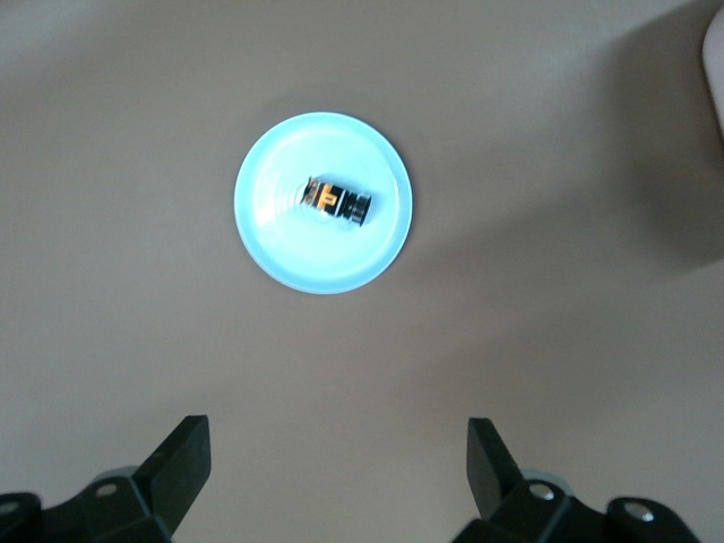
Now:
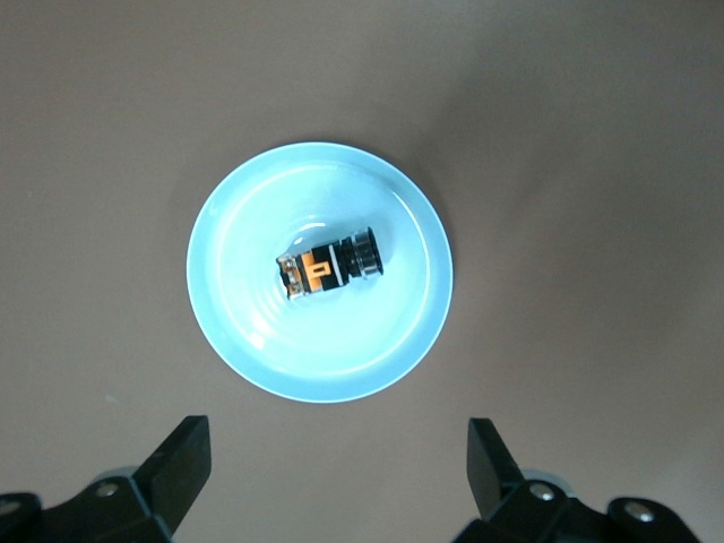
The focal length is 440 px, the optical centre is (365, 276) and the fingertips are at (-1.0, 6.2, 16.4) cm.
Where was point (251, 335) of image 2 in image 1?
[259, 211]
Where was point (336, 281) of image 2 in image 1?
[333, 212]
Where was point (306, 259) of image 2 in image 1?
[326, 188]
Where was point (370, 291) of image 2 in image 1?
[346, 232]
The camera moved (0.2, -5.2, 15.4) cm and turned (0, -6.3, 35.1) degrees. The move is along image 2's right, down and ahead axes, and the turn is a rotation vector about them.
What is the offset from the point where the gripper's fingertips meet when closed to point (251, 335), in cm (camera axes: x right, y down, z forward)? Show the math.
Same point in image 1: (259, 211)
Lens distortion: small
With the camera's turn undone = (259, 211) rotated by (0, 6.3, -35.1) degrees = (289, 269)
Shift in y = 269 - 335 = -66 px
Pixels from centre = 269 - 276 = -7 px
Depth = (focal length · move down - pixels from centre · move ahead) / shift = (440 · (-5.2) - (-7) · 15.4) / (-66) = (-2288 - (-107.8)) / (-66) = -2180.2 / (-66) = 33.0 cm
Right of the camera = (x - centre x) · depth / focal length = (251 - 365) · 33.0 / 440 = -8.6 cm
Down from the camera = (y - centre y) · depth / focal length = (335 - 276) · 33.0 / 440 = 4.4 cm
From the fingertips = (right, down, depth) - fingertips = (-8.6, 4.4, 33.0) - (-1.0, 6.2, 16.4) = (-7.6, -1.8, 16.6) cm
Between the fingers? no
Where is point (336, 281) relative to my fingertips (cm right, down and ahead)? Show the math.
Same point in image 1: (333, 212)
Lens distortion: small
With the camera's turn undone = (333, 212) rotated by (0, 6.3, -35.1) degrees = (348, 228)
Shift in y = 228 - 281 = -53 px
Pixels from centre = 228 - 276 = -48 px
Depth = (focal length · move down - pixels from centre · move ahead) / shift = (440 · (-5.2) - (-48) · 15.4) / (-53) = (-2288 - (-739.2)) / (-53) = -1548.8 / (-53) = 29.2 cm
Right of the camera = (x - centre x) · depth / focal length = (336 - 365) · 29.2 / 440 = -1.9 cm
Down from the camera = (y - centre y) · depth / focal length = (281 - 276) · 29.2 / 440 = 0.3 cm
From the fingertips = (right, down, depth) - fingertips = (-1.9, 0.3, 29.2) - (-1.0, 6.2, 16.4) = (-0.9, -5.9, 12.8) cm
Between the fingers? no
